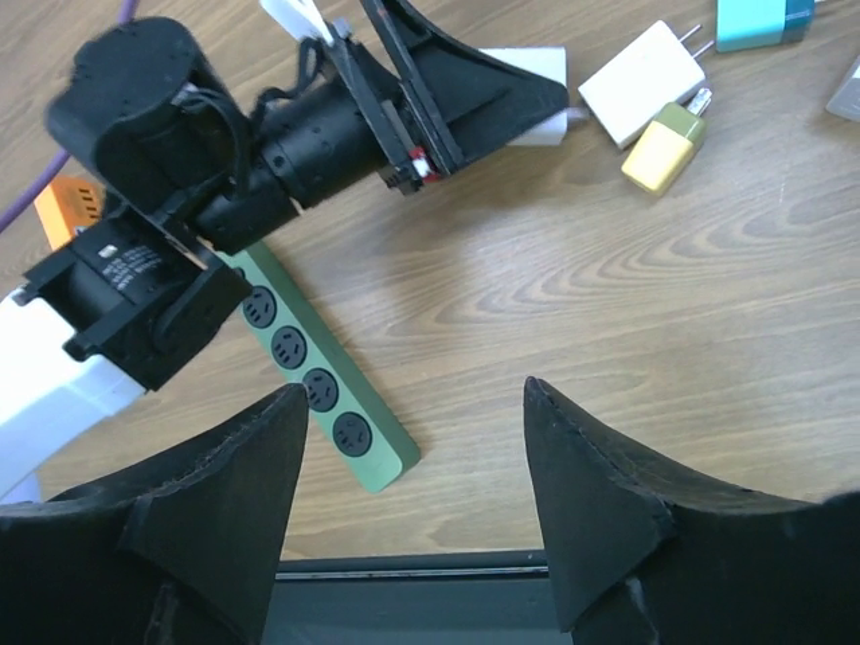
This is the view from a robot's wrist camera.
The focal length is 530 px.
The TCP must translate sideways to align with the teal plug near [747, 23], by 18.0cm to the right.
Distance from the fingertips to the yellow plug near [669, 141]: 23.6cm.
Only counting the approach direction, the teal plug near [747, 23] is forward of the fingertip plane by 23.2cm.
